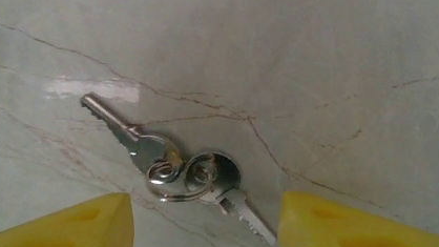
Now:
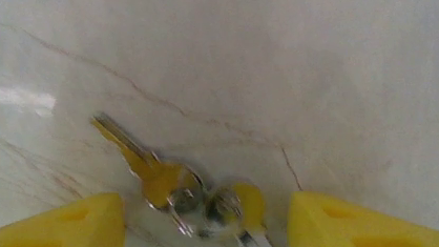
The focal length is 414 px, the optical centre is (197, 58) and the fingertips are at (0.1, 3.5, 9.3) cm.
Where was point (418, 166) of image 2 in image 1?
[391, 134]
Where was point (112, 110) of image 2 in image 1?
[98, 93]
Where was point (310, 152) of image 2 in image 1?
[277, 123]
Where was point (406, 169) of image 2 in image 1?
[379, 137]
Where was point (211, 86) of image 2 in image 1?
[176, 67]
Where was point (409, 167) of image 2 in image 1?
[381, 135]
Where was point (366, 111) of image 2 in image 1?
[325, 81]
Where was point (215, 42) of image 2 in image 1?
[172, 27]
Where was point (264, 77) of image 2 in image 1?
[221, 55]
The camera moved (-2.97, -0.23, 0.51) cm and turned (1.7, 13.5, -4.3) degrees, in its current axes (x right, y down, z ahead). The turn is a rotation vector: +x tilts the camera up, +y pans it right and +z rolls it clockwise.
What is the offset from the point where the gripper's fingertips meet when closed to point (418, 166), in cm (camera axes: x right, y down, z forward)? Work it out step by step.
Match in image 1: (391, 134)
Lens distortion: small
Corrected for the turn = (391, 134) rotated by (-1.7, -13.5, 4.3) degrees = (277, 151)
Shift in x = 277 - 418 = -141 px
Pixels from centre = 277 - 197 = 80 px
Depth = (focal length × move right - pixels from centre × move ahead) / shift = (414 × (-2.97) - 80 × 0.51) / (-141) = (-1229.58 - 40.8) / (-141) = -1270.38 / (-141) = 9.0 cm
Right of the camera = (x - centre x) × depth / focal length = (418 - 197) × 9.0 / 414 = 4.8 cm
Down from the camera = (y - centre y) × depth / focal length = (166 - 58) × 9.0 / 414 = 2.3 cm
Offset = (right, down, depth) - fingertips = (4.8, 2.3, 9.0) - (0.1, 3.5, 9.3) = (4.7, -1.2, -0.3) cm
If I closed now, would that point be between the fingertips? maybe
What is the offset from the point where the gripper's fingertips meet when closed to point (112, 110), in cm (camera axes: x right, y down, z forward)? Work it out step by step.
Match in image 1: (98, 93)
Lens distortion: small
Corrected for the turn = (98, 93) rotated by (-1.7, -13.5, 4.3) degrees = (-17, 97)
Shift in x = -17 - 112 = -129 px
Pixels from centre = -17 - 197 = -214 px
Depth = (focal length × move right - pixels from centre × move ahead) / shift = (414 × (-2.97) - (-214) × 0.51) / (-129) = (-1229.58 - (-109.14)) / (-129) = -1120.44 / (-129) = 8.7 cm
Right of the camera = (x - centre x) × depth / focal length = (112 - 197) × 8.7 / 414 = -1.8 cm
Down from the camera = (y - centre y) × depth / focal length = (110 - 58) × 8.7 / 414 = 1.1 cm
Offset = (right, down, depth) - fingertips = (-1.8, 1.1, 8.7) - (0.1, 3.5, 9.3) = (-1.9, -2.4, -0.6) cm
If I closed now, would that point be between the fingertips? no
